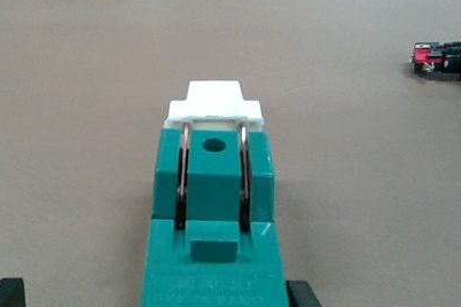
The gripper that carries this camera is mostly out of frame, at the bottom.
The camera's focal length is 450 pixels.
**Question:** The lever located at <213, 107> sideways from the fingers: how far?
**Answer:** 2.3 cm to the right

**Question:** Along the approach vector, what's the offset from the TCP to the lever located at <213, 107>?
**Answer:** 2.4 cm

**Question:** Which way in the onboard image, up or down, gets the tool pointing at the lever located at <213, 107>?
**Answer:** up

